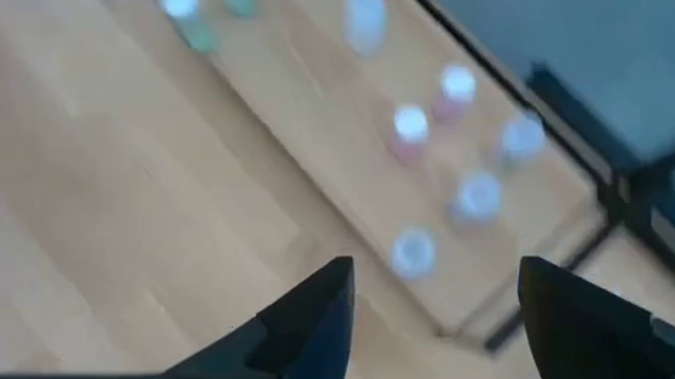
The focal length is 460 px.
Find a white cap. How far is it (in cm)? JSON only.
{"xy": [412, 125], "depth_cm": 36.6}
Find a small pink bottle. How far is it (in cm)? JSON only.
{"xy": [456, 78], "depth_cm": 37.6}
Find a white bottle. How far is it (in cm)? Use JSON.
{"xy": [365, 4], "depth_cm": 39.2}
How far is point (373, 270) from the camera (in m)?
0.445
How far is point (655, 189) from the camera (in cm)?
44.1
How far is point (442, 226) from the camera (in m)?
0.412
